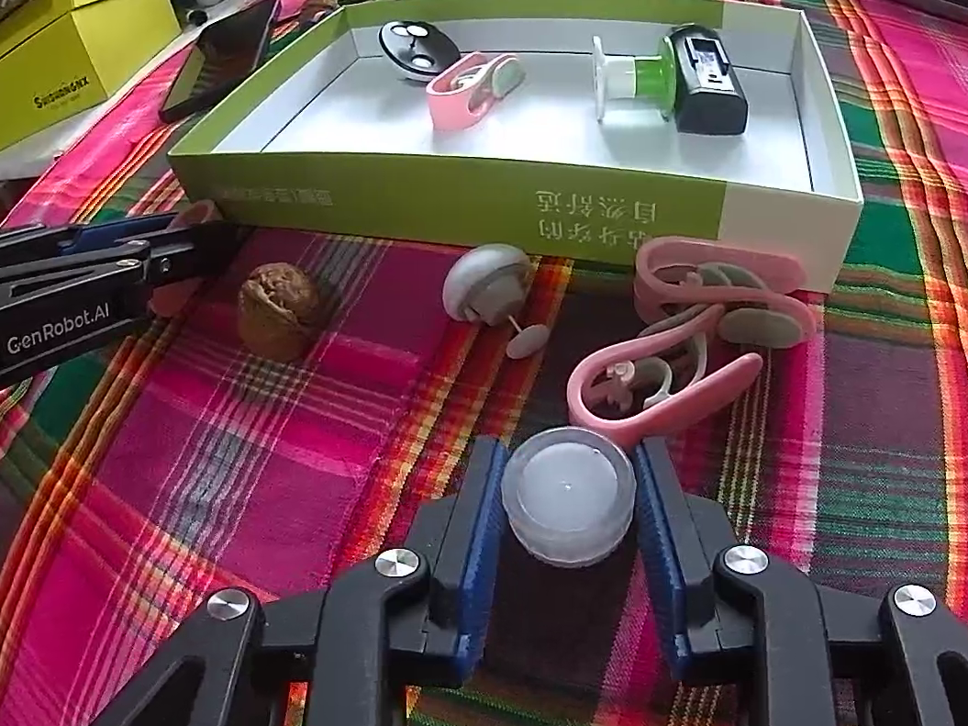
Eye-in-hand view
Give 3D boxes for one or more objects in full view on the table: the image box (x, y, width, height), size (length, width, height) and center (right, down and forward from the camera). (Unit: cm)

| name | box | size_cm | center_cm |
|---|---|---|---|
| gray mushroom-shaped object | [442, 244, 108, 115] | [2.3, 2.2, 2.4] | [0.3, -1.3, 14.7] |

